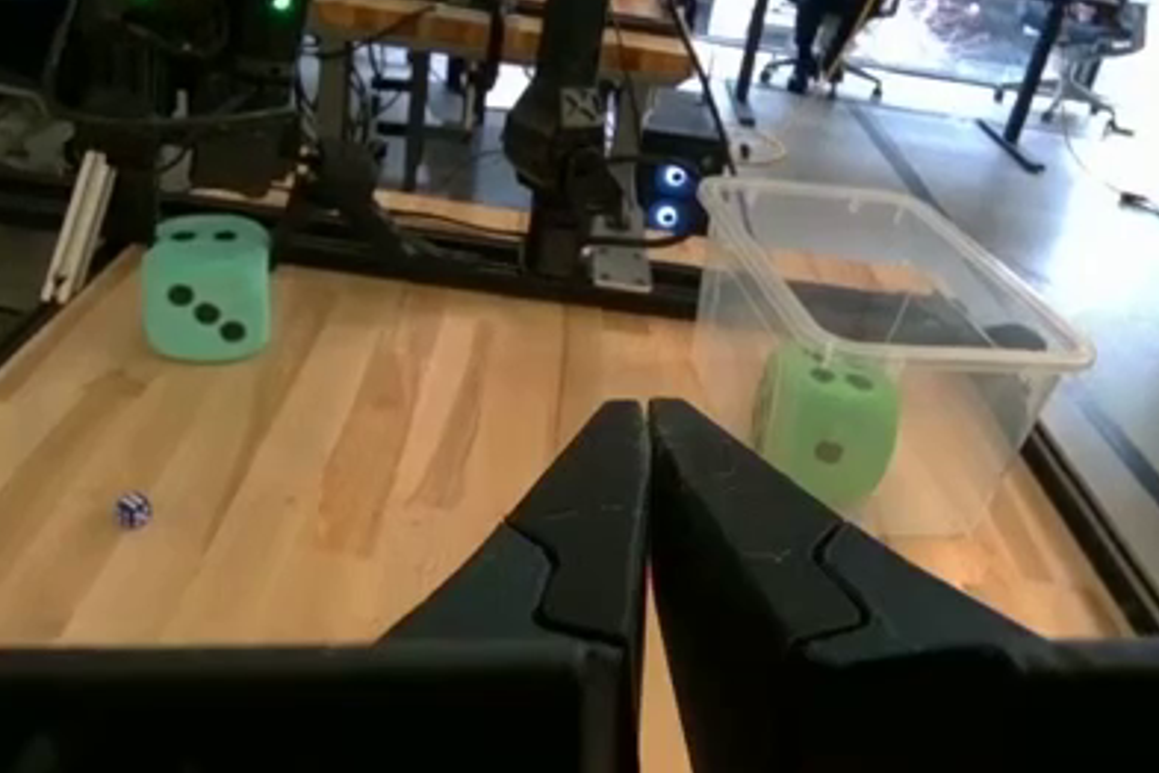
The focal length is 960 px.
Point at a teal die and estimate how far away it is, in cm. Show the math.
Pixel: (207, 261)
Endpoints: (206, 216), (206, 361)
Apparent size = 361 - 216 = 145 px
Physical size ≈ 10.3 cm
Distance = focal length * physical size / apparent size = 960 * 10.3 / 145 = 68.2 cm
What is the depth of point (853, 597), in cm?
6.4
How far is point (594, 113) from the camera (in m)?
0.77
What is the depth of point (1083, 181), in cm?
420.9
